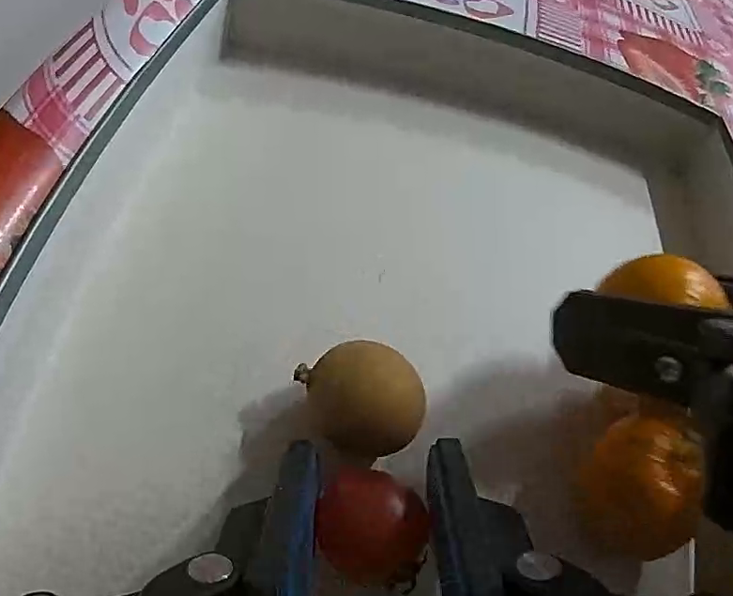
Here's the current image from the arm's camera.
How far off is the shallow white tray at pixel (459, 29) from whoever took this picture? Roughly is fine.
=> 8 in.
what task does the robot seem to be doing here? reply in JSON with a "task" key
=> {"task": "using a gripper to pick up or place a small round red item in a tray of fruit"}
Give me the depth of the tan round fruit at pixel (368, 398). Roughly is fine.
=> 4 in.
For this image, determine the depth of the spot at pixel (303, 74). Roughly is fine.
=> 8 in.
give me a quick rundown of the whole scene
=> A shallow white tray with raised sides sits on a pink and white strawberry-print cloth. A dark gripper at the bottom has a round red fruit or tomato between its fingers, with a tan round fruit just beyond it. Orange citrus-like fruits are on the right, partly hidden by another dark mechanical part.
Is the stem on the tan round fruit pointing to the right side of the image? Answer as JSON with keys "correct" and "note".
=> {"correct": false, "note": "the stem stub is on the left side of the tan fruit"}
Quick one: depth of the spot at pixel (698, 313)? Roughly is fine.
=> 4 in.
